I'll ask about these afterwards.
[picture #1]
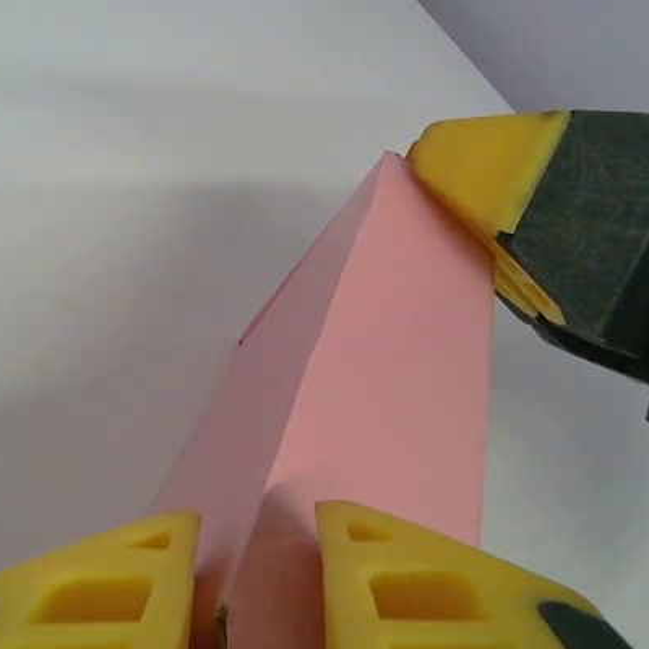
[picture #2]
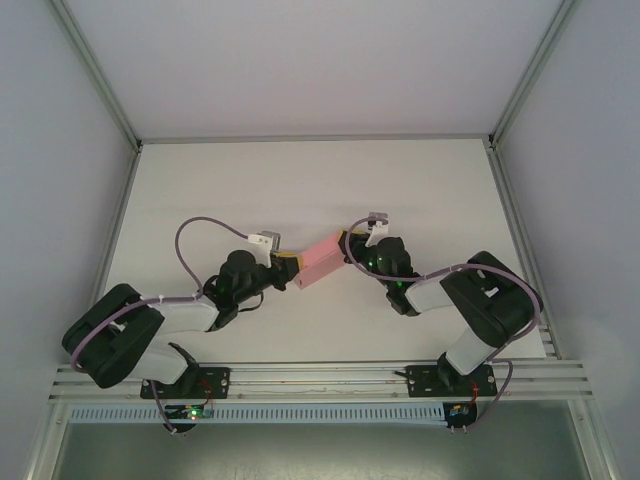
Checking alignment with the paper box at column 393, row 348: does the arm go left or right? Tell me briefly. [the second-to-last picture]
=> My answer: right.
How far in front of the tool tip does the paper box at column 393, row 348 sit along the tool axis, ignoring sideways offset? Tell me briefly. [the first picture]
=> 0.047m from the fingertips.
